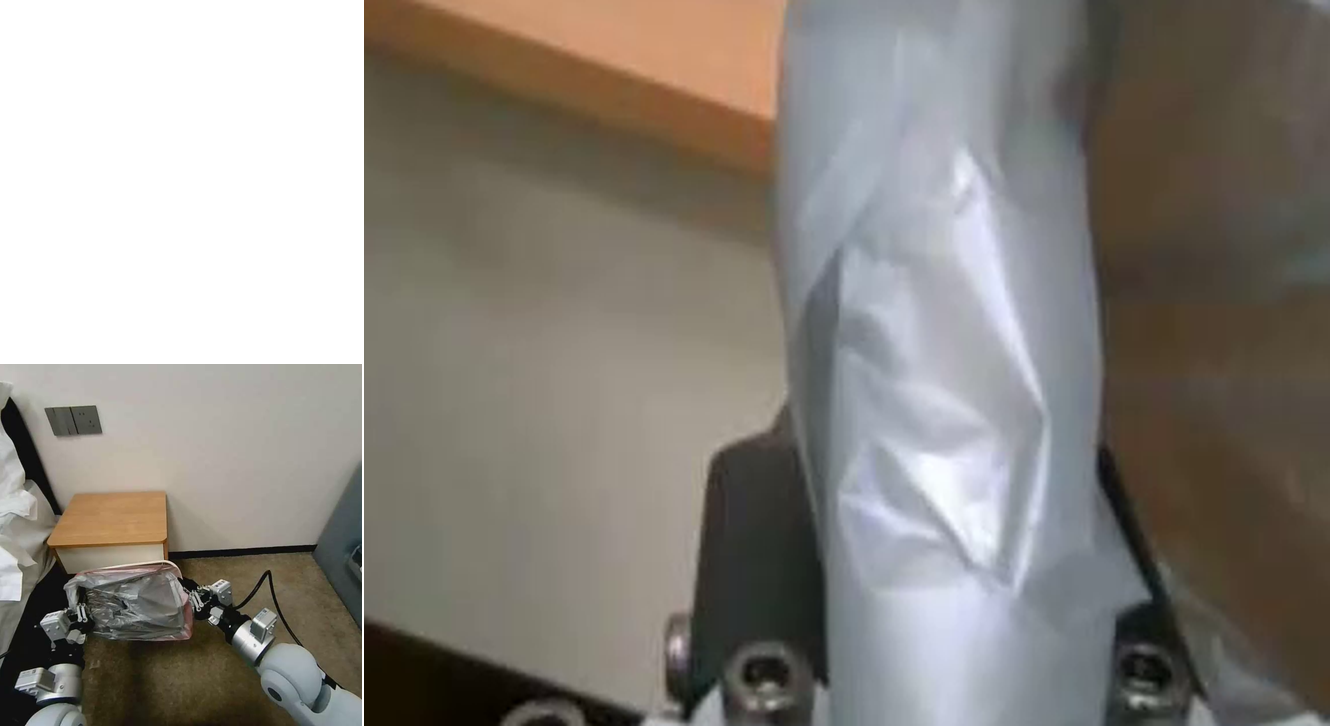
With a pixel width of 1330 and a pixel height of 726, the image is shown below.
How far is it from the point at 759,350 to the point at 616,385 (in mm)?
45

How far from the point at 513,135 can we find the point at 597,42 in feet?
0.10

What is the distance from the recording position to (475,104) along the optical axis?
0.32m

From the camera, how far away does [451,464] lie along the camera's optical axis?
34.8 cm

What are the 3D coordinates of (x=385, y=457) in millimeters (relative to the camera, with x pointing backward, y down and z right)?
(-348, 22, -146)

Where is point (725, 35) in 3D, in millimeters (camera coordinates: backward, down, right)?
(-389, -85, -42)

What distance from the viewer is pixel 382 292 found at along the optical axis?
334 millimetres

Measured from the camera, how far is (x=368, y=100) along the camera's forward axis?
319 mm

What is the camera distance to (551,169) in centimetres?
32.2

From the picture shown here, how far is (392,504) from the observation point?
0.35 metres

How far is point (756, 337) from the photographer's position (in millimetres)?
334

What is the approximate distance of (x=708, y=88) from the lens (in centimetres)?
31.2

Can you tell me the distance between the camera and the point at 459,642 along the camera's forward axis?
364mm

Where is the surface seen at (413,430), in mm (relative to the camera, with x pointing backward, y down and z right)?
(-345, 15, -136)
